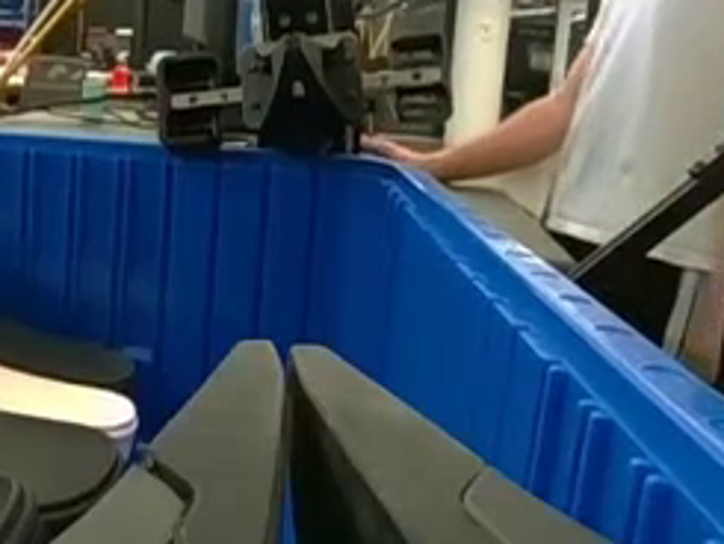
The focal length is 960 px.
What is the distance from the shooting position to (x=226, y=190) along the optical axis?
0.620m

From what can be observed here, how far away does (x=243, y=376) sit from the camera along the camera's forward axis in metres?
0.094

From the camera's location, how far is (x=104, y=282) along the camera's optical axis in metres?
0.639

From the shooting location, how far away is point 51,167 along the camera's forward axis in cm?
62.3

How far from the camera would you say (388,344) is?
1.635 ft

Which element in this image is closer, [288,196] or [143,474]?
[143,474]

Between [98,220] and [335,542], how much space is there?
57.5cm

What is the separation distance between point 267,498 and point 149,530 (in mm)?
10

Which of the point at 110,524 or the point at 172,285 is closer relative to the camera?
the point at 110,524

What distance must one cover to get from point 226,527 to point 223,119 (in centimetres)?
56.5

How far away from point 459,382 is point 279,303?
1.037 feet

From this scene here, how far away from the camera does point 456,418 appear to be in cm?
33.0

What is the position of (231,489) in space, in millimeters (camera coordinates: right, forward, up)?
(-10, 70, -16)

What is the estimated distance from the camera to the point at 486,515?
0.227ft

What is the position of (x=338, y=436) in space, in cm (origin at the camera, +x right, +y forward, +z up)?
(-0.2, 8.3, -1.4)

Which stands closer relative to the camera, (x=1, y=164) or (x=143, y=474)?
(x=143, y=474)

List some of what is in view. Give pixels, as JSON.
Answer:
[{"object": "person", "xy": [663, 4]}]

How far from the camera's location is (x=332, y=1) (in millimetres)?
564
